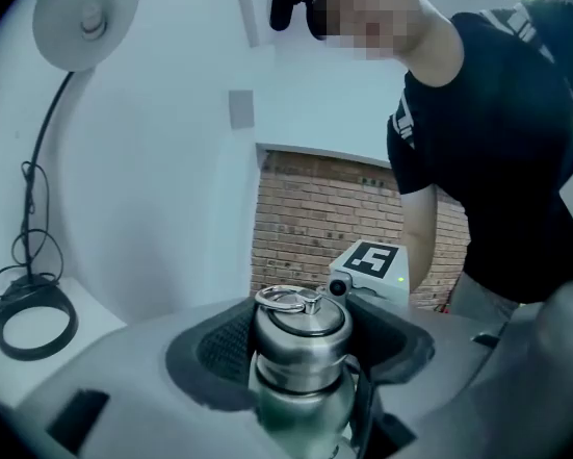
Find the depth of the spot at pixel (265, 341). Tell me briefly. The camera sees the spot at pixel (265, 341) at a depth of 68 mm.
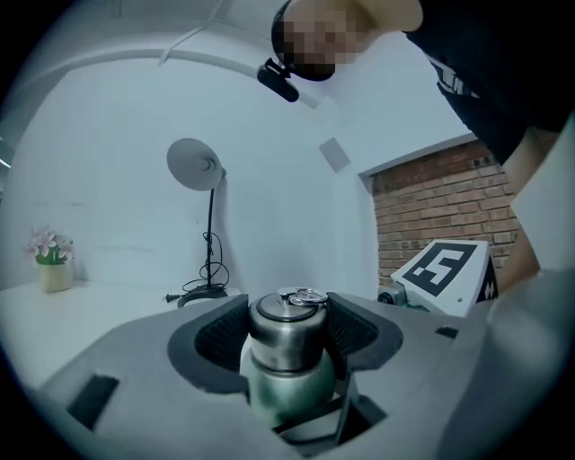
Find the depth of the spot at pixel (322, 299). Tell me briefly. The camera sees the spot at pixel (322, 299) at a depth of 84 mm.
